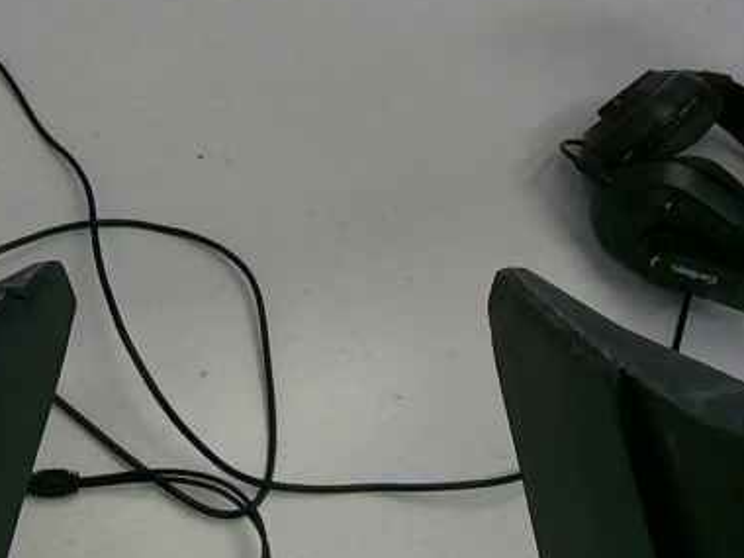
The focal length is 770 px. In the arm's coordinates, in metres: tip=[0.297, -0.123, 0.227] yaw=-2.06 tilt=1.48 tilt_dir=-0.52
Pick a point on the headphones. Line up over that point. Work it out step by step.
Headphones: pixel (674, 214)
Where the gripper would land: (163, 512)
Offset right in the image ~ 0.248 m
Offset up in the image ~ 0.153 m
Image right, in the arm's axes = (cos(yaw), sin(yaw)) = (cos(-2.06), sin(-2.06)) = (-0.470, -0.883)
Image up, in the arm's axes = (-sin(yaw), cos(yaw)) = (0.883, -0.470)
Move = offset right * image right + offset up * image up = 0.248 * (-0.470, -0.883) + 0.153 * (0.883, -0.470) = (0.019, -0.291) m
New position = tip + move = (0.297, -0.123) + (0.019, -0.291) = (0.316, -0.414) m
Distance to move = sqrt(0.019**2 + (-0.291)**2) = 0.292 m
Lined up already (within 0.02 m)? 0.292 >= 0.02, so no
